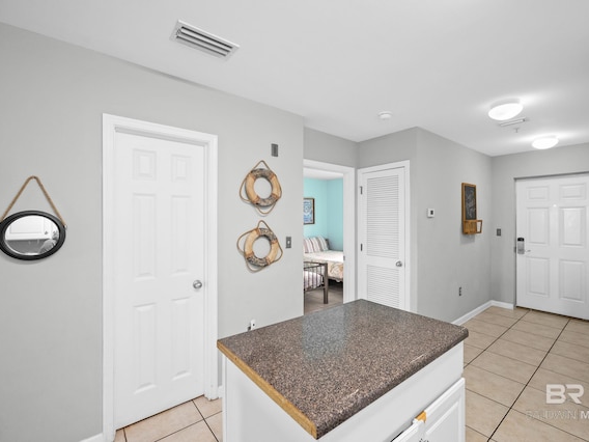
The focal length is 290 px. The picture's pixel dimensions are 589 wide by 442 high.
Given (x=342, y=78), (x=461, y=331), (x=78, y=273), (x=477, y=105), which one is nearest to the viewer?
(x=461, y=331)

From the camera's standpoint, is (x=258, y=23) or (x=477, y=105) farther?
(x=477, y=105)

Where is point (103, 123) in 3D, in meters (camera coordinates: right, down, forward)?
(-1.21, -0.61, 1.85)

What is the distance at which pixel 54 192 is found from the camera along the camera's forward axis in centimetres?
172

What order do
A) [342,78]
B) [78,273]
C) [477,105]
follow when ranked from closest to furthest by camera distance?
[78,273], [342,78], [477,105]

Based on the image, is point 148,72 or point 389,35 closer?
point 389,35

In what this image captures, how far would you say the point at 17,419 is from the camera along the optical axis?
1.62 meters

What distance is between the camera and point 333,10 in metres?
1.46

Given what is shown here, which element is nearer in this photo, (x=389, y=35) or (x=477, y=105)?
(x=389, y=35)

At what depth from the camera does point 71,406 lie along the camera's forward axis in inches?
69.4

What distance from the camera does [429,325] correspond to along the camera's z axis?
4.97 feet

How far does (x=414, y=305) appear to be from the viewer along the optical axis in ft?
10.6

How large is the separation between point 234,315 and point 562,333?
4084 millimetres

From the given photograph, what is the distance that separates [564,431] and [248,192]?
2.88m

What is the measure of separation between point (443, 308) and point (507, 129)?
2.28 metres

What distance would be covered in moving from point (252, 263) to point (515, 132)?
11.3 ft

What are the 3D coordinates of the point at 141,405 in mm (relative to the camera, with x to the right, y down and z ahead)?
(-1089, 1313, 2087)

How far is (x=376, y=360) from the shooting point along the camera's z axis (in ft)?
3.73

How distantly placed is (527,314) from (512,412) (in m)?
2.77

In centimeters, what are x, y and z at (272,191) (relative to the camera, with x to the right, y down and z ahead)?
(-20, -27, 263)

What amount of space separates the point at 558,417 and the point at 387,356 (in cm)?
204

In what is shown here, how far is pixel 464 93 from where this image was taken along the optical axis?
239cm

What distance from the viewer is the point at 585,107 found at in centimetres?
261
